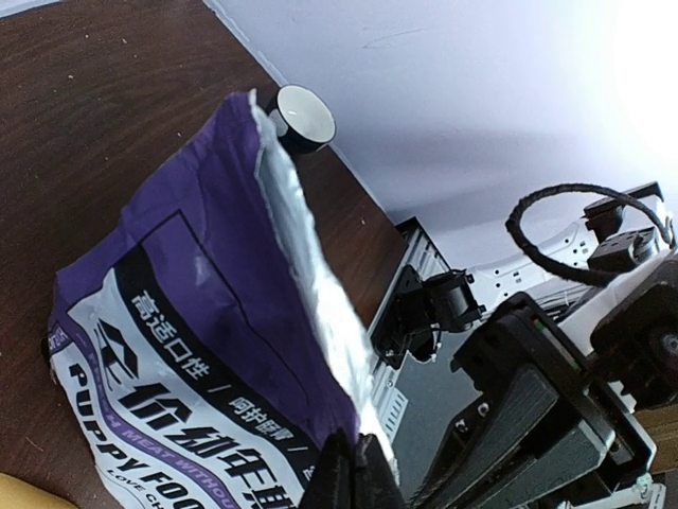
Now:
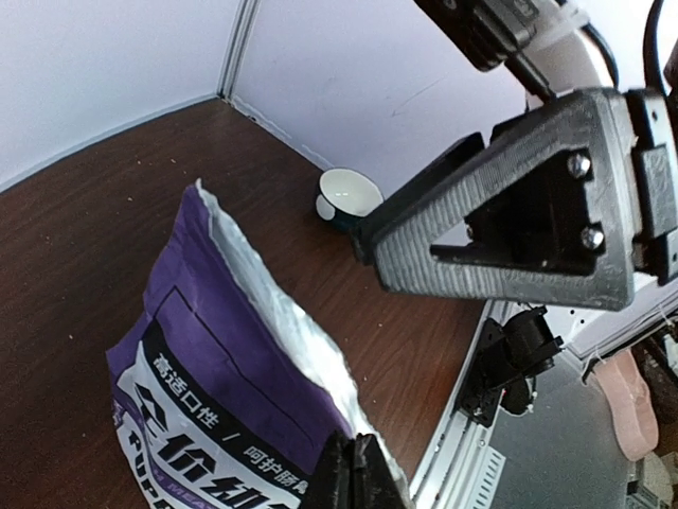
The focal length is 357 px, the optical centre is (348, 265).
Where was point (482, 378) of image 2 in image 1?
[396, 321]
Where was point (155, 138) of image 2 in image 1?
[108, 12]
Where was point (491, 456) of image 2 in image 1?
[396, 397]
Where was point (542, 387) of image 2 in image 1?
[446, 340]
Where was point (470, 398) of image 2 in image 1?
[384, 339]
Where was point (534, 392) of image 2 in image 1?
[438, 343]
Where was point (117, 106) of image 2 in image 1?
out of view
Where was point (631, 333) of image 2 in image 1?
hidden
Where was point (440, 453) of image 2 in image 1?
hidden
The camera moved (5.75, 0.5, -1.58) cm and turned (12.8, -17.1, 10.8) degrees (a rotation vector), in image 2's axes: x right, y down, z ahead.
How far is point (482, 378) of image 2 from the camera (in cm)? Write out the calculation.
In image 1: (396, 321)
Lens distortion: too large to triangulate
Depth by eye ≈ 50.0 cm
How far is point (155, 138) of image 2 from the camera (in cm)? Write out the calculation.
In image 1: (108, 12)
Lens distortion: too large to triangulate
Depth by eye ≈ 54.7 cm
